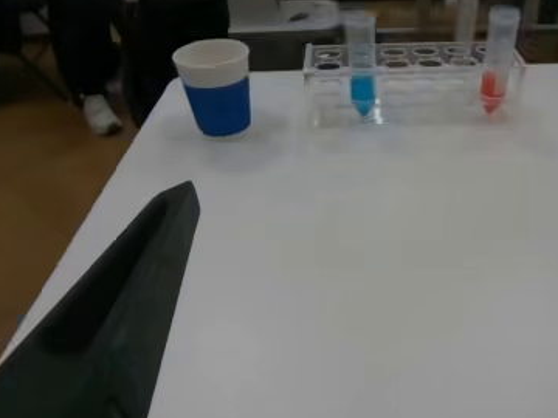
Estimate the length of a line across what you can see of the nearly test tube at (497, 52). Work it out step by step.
Actual size: about 11.3 cm
Opposite edges: (487, 112), (506, 5)
Size in pixels = sqrt((506 - 487)^2 + (112 - 5)^2) = 109 px
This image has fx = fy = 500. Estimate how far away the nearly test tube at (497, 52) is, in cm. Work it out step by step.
Distance = focal length * actual size / size in pixels = 500 * 11.3 / 109 = 51.8 cm
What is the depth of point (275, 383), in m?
0.323
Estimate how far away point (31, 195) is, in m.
1.698
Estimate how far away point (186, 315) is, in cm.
36.7
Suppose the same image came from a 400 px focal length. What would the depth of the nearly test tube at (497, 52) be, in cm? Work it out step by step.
Distance = focal length * actual size / size in pixels = 400 * 11.3 / 109 = 41.5 cm
